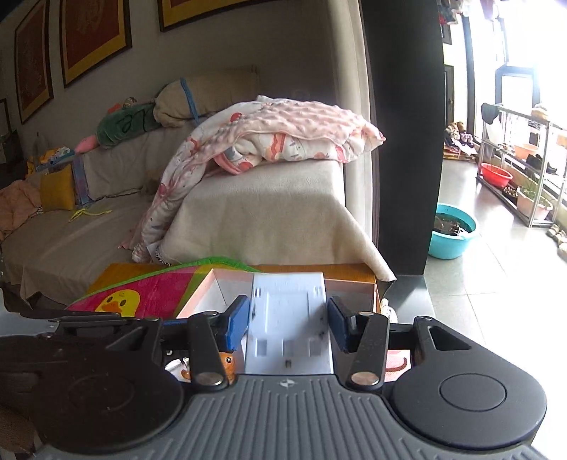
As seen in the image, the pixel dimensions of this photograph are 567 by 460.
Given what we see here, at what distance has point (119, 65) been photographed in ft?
3.31

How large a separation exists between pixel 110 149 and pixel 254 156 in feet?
3.55

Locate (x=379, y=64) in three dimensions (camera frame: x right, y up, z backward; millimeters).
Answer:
(269, 510, -616)

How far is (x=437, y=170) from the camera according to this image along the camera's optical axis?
80.6 cm

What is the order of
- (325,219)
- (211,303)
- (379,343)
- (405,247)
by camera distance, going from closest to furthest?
1. (379,343)
2. (211,303)
3. (325,219)
4. (405,247)

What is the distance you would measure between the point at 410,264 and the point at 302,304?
3.475 feet

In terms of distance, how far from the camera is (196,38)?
914mm

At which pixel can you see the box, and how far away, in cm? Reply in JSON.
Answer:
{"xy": [209, 290], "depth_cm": 30.9}

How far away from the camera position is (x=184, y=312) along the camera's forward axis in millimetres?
261

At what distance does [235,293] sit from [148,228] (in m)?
0.29

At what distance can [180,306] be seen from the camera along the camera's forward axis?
357mm

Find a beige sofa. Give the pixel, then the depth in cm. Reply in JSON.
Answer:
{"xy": [262, 209], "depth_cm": 38.2}

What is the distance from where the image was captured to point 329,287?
0.922 ft

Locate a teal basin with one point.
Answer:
[452,230]

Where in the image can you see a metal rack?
(525, 177)

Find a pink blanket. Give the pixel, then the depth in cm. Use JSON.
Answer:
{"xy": [284, 134], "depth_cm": 38.8}

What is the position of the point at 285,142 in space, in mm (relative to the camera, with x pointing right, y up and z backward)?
(-2, 150, -393)

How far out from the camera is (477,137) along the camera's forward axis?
2434mm

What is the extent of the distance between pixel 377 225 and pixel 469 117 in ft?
9.73

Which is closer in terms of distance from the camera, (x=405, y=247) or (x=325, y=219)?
(x=325, y=219)

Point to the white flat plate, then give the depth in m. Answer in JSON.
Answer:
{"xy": [289, 318], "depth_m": 0.122}

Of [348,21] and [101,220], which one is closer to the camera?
[348,21]

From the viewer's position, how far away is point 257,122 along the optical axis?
366 mm
